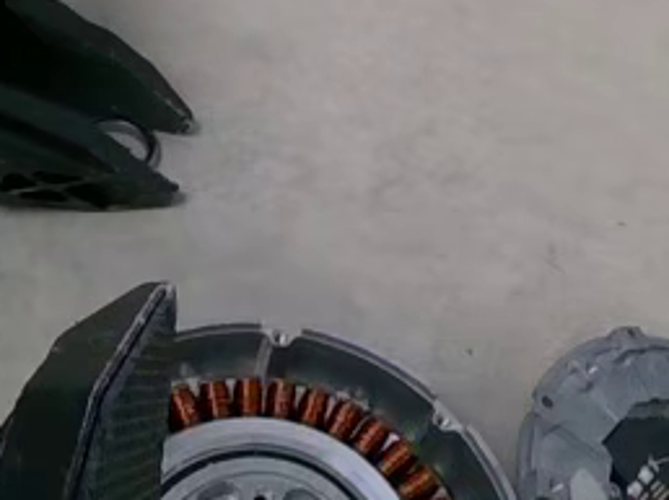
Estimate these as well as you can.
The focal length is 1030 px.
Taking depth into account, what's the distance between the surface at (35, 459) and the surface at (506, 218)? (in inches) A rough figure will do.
about 7 inches
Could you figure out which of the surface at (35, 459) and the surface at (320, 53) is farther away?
the surface at (320, 53)
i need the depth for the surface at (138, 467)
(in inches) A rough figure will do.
about 3 inches
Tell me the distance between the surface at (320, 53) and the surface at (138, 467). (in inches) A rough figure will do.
about 7 inches
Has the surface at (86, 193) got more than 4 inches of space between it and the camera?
yes
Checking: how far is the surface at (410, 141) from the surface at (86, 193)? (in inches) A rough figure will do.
about 3 inches
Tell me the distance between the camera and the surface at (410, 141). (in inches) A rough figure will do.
about 9 inches
